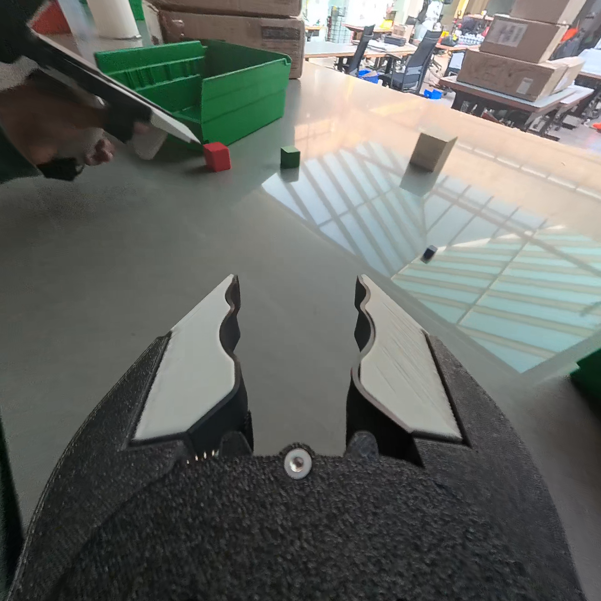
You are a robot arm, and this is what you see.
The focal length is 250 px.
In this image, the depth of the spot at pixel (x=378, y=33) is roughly 4234 millimeters.
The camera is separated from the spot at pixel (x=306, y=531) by 43 millimeters.
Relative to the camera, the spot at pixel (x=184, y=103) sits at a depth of 551 millimeters.
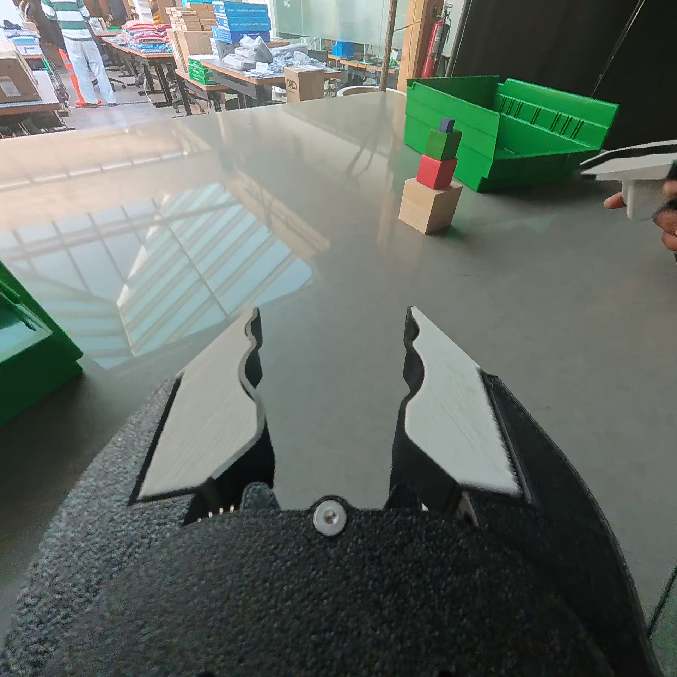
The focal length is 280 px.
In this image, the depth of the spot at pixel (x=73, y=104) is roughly 4430 millimeters.
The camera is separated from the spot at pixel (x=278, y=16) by 4738 millimeters.
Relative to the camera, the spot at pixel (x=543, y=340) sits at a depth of 254 millimeters.
